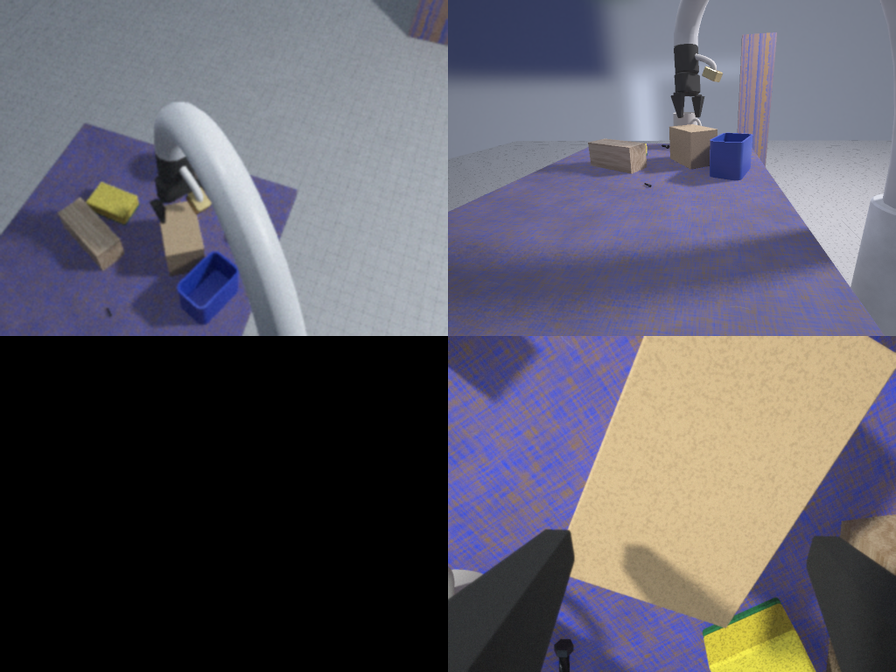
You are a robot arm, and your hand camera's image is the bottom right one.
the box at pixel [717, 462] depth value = 121 mm
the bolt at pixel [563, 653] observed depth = 256 mm
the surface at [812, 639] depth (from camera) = 283 mm
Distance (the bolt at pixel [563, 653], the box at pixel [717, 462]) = 206 mm
